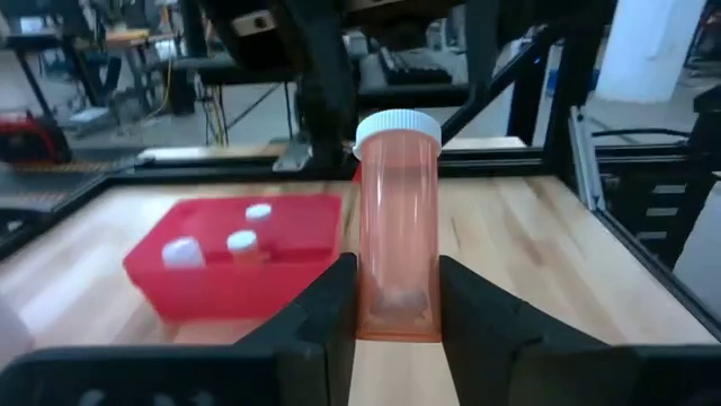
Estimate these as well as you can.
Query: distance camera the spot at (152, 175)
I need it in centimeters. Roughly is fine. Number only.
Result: 59
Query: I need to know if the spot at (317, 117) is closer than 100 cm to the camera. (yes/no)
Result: Yes
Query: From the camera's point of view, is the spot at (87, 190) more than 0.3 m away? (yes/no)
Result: Yes
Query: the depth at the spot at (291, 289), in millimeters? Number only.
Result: 306
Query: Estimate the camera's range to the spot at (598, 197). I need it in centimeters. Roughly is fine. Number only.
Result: 47
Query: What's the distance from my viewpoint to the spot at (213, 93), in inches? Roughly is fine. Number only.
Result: 37
